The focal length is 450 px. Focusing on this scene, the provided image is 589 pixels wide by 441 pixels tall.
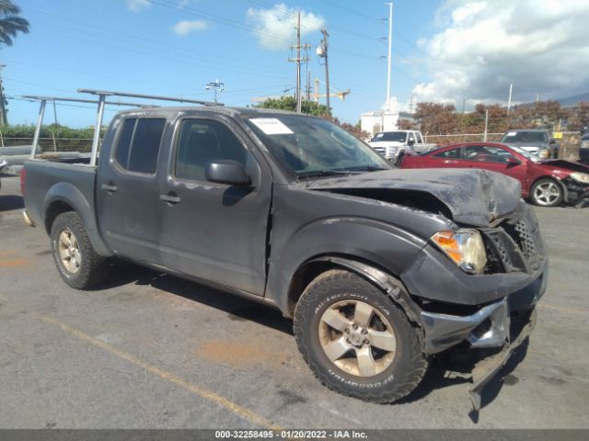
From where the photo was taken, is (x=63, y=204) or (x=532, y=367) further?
(x=63, y=204)

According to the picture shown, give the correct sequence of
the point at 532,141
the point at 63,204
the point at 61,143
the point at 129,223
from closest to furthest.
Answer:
the point at 129,223
the point at 63,204
the point at 532,141
the point at 61,143

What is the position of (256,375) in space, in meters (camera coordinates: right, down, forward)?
(-0.26, 1.06, 3.12)

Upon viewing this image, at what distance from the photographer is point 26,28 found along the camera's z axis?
46.3m

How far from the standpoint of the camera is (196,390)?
294 centimetres

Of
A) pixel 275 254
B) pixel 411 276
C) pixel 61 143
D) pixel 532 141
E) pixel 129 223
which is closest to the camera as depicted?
pixel 411 276

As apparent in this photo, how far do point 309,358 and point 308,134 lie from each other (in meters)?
1.81

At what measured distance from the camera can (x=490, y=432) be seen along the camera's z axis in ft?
8.18

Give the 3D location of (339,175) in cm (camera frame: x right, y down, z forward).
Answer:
(33, -33, 340)

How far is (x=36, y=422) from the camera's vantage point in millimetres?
2619

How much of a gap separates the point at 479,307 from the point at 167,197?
8.06 feet

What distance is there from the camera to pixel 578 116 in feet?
104

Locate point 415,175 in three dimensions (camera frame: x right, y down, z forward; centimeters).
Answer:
(82, -30, 308)

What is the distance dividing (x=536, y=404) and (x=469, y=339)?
0.71 meters

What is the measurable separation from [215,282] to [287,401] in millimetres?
1099

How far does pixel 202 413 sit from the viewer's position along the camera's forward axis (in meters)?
2.69

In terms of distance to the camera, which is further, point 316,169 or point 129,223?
point 129,223

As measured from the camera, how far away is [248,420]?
8.62ft

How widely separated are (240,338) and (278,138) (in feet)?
5.36

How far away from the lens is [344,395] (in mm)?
2824

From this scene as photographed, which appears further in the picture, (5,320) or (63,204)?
(63,204)

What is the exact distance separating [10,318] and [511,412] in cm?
410

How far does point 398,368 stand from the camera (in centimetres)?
259
